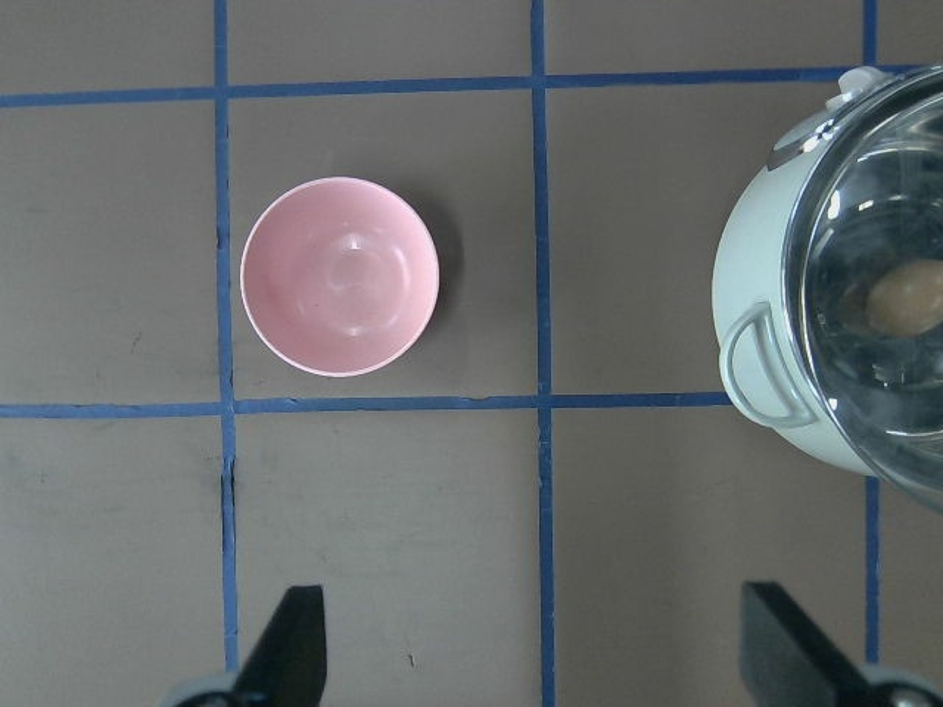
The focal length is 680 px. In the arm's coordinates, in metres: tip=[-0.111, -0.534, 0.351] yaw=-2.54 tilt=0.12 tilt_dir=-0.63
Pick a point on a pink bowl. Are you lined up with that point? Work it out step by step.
Pink bowl: pixel (339, 273)
Where the gripper would land: (511, 433)
Error right in the picture ≈ -0.126 m
Error up in the picture ≈ 0.122 m
Picture right, in the arm's axes = (cos(yaw), sin(yaw)) = (cos(-2.54), sin(-2.54)) = (-0.824, -0.566)
Picture up, in the arm's axes = (-sin(yaw), cos(yaw)) = (0.566, -0.824)
Move = error right · picture right + error up · picture up = -0.126 · (-0.824, -0.566) + 0.122 · (0.566, -0.824) = (0.173, -0.029) m
Target = tip + move = (-0.111, -0.534) + (0.173, -0.029) = (0.062, -0.563) m
Distance to move = √(0.173² + (-0.029)²) = 0.175 m
Lined up (within 0.02 m)? 0.175 ≥ 0.02, so no
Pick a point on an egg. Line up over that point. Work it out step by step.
Egg: pixel (905, 301)
Where the gripper would land: (511, 433)
Error right in the picture ≈ 0.258 m
Error up in the picture ≈ 0.092 m
Picture right, in the arm's axes = (cos(yaw), sin(yaw)) = (cos(-2.54), sin(-2.54)) = (-0.824, -0.566)
Picture up, in the arm's axes = (-sin(yaw), cos(yaw)) = (0.566, -0.824)
Move = error right · picture right + error up · picture up = 0.258 · (-0.824, -0.566) + 0.092 · (0.566, -0.824) = (-0.161, -0.222) m
Target = tip + move = (-0.111, -0.534) + (-0.161, -0.222) = (-0.272, -0.756) m
Distance to move = √((-0.161)² + (-0.222)²) = 0.274 m
Lined up to begin with (within 0.02 m)? 0.274 ≥ 0.02, so no
